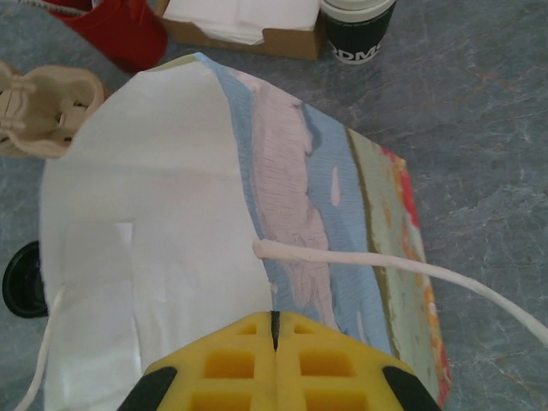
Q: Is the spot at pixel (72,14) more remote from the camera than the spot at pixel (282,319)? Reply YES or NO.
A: YES.
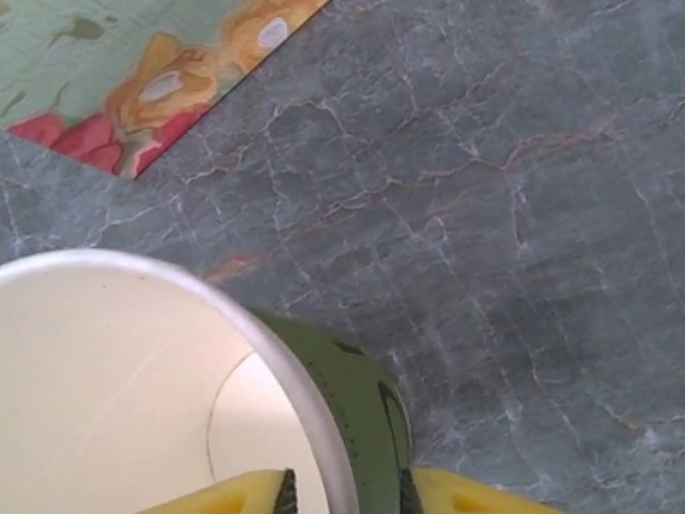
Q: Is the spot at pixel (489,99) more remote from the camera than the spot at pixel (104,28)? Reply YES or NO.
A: YES.
